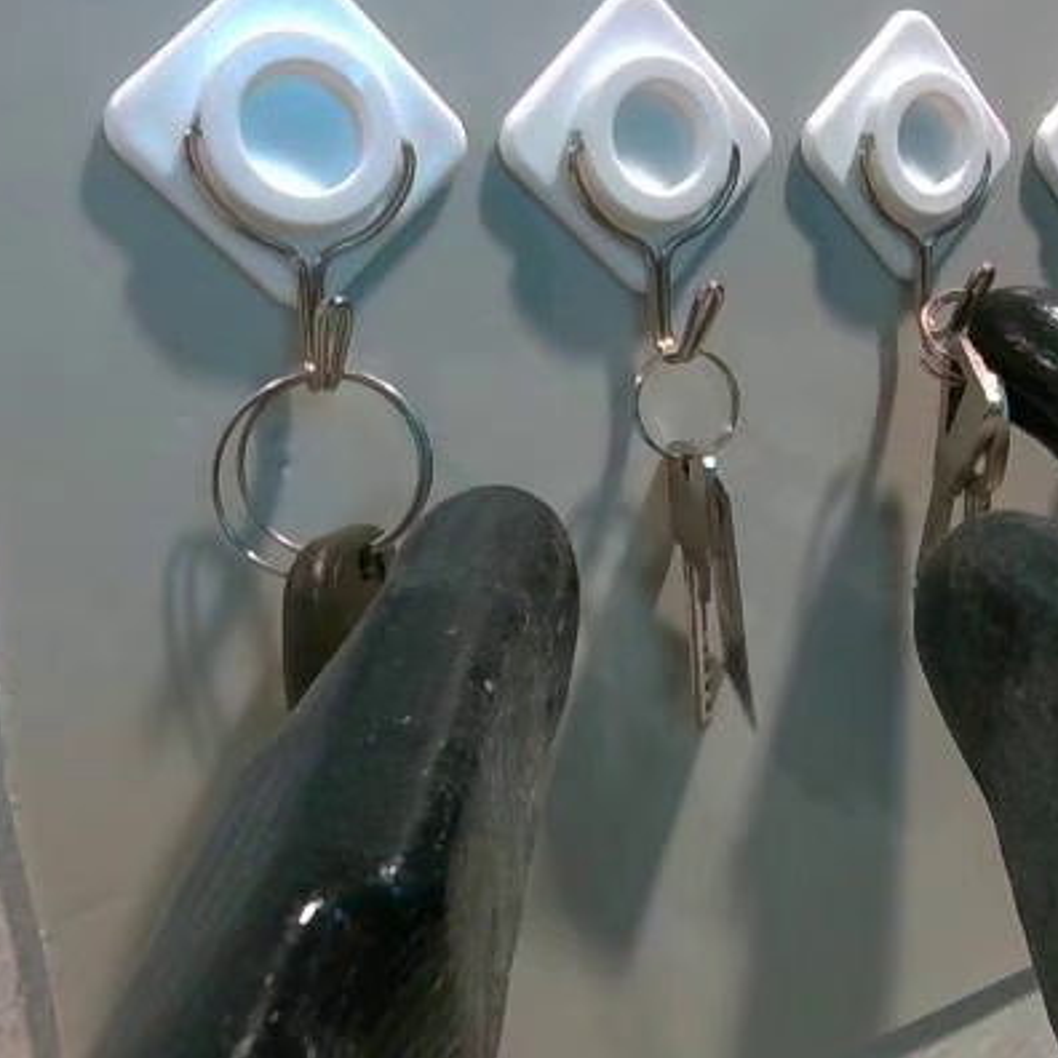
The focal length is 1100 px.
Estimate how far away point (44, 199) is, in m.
0.147
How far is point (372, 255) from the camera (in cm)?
16.4
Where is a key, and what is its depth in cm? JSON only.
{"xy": [701, 511], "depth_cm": 19.8}
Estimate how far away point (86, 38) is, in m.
0.146
